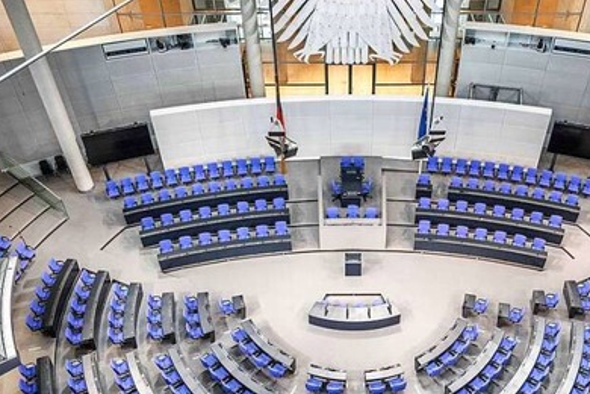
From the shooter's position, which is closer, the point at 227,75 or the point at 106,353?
the point at 106,353

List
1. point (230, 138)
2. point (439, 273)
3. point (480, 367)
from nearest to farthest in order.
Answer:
1. point (480, 367)
2. point (439, 273)
3. point (230, 138)

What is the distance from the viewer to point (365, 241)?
17.4 m

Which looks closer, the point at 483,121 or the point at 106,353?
the point at 106,353

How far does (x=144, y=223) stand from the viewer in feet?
57.6

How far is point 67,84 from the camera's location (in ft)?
62.6

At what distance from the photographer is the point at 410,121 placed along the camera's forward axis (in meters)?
19.3

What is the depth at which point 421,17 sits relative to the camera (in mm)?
9928

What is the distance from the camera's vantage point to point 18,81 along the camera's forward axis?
18448 mm

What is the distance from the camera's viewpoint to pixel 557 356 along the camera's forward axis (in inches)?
575

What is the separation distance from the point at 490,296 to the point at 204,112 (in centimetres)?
980

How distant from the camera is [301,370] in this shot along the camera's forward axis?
14.8 meters

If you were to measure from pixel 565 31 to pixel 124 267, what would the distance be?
14.6 m

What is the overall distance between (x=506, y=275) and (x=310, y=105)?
24.6ft

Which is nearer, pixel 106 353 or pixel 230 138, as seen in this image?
pixel 106 353

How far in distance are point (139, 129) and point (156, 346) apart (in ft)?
23.7

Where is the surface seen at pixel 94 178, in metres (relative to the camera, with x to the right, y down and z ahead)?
(-6.39, -0.59, 20.23)

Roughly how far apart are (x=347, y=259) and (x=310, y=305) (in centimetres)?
156

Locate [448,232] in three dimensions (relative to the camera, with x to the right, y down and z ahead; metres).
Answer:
(4.22, 0.98, 17.23)

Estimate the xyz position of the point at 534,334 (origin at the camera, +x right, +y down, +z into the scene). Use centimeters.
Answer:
(566, 323, 1467)

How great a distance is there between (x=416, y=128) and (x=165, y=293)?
9.00 m

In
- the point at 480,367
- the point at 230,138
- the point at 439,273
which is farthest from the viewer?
the point at 230,138

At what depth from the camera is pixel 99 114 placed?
1984cm
